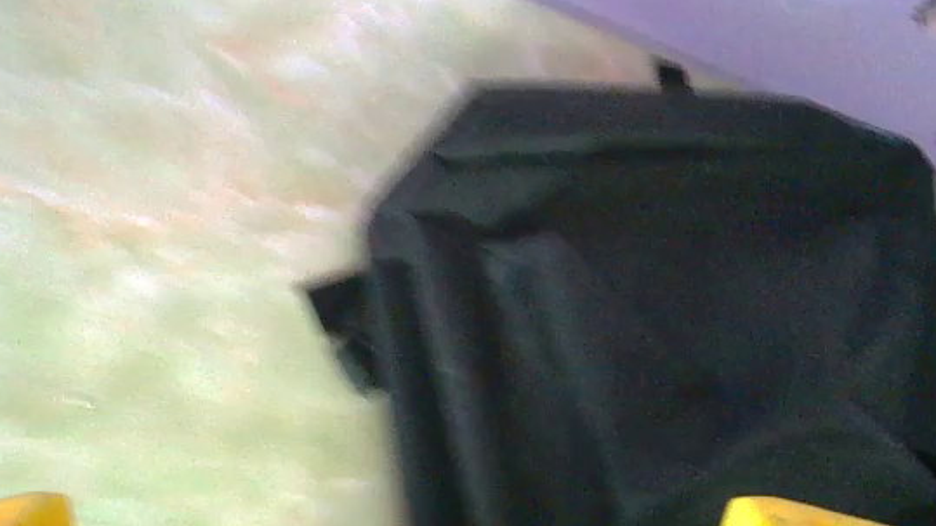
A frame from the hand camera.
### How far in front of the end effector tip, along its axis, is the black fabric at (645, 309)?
16.3 cm more.

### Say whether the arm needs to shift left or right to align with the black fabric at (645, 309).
The black fabric at (645, 309)? right.

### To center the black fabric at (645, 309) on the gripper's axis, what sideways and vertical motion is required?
Shift 9.7 cm right and 7.1 cm down.

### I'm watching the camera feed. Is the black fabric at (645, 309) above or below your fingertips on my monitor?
In the image, the black fabric at (645, 309) is above the fingertips.

